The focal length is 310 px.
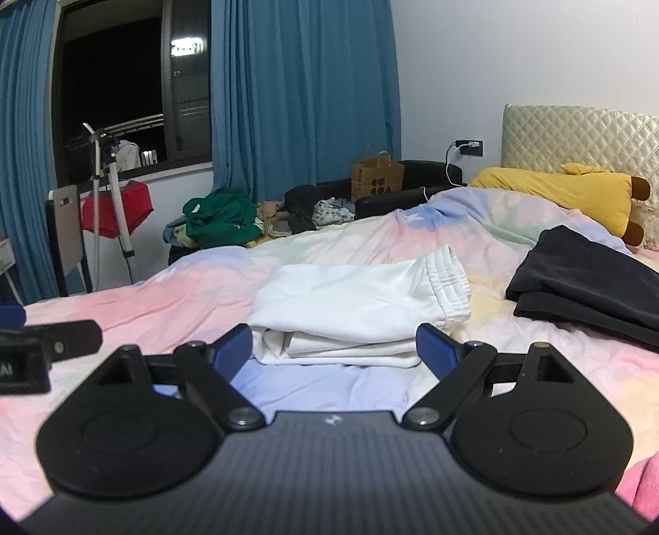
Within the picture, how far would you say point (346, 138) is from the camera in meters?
2.305

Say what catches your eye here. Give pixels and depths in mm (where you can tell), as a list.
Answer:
- brown paper bag [377,177]: 2158 mm
- yellow plush pillow [560,194]: 1027 mm
- folded white garment [358,307]: 430 mm
- dark window [111,74]
- green garment [218,218]: 1532 mm
- quilted headboard [577,136]: 1053 mm

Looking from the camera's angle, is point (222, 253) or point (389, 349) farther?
point (222, 253)

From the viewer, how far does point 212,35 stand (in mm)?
1471

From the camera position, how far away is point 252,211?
1727 millimetres

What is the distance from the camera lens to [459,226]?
34.79 inches

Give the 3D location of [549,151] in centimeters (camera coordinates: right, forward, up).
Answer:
(109.4, 122.5, 56.0)

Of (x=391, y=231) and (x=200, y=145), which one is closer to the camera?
(x=391, y=231)

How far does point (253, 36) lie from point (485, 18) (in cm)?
153.5

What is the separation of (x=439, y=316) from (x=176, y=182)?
6.377ft

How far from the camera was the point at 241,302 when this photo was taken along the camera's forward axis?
1.787 ft

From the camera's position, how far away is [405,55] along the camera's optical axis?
2118mm

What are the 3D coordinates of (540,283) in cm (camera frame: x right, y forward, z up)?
(35.1, 44.4, -4.0)

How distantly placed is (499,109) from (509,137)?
0.254 metres

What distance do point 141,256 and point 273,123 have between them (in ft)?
4.204

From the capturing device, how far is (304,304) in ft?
1.428

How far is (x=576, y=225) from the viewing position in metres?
0.620

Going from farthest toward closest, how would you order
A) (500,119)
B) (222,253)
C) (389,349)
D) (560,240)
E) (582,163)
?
(500,119)
(582,163)
(222,253)
(560,240)
(389,349)
